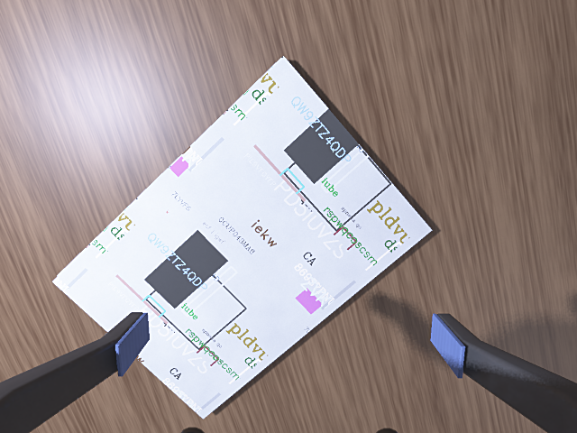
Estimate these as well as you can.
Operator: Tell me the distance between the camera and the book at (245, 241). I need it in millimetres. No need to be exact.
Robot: 268 mm
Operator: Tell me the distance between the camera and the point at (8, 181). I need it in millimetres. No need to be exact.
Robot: 272 mm
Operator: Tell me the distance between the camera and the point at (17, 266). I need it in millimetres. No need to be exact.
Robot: 285 mm
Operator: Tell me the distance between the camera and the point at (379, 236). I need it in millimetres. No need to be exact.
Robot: 267 mm
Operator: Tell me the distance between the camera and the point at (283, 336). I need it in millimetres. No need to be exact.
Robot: 283 mm
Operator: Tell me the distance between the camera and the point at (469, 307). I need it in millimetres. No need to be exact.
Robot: 292 mm
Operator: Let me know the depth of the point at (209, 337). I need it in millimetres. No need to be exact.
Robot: 284 mm
